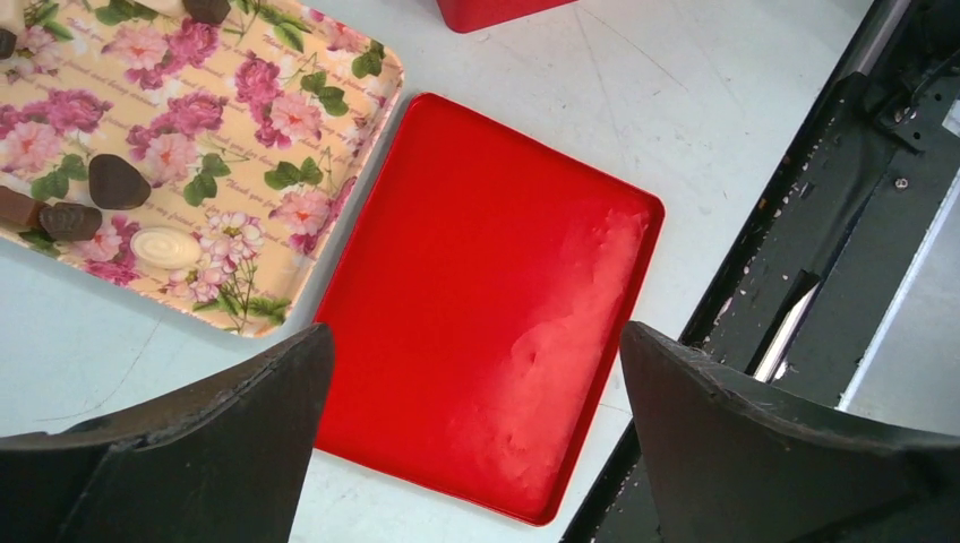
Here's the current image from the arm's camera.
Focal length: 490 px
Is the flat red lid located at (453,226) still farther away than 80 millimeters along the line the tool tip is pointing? yes
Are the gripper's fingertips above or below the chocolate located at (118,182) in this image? below
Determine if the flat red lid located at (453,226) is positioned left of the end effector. yes
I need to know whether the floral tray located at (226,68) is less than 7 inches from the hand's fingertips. no
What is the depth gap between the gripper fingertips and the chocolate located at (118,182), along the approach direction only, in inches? 5.8
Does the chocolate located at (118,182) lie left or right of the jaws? left
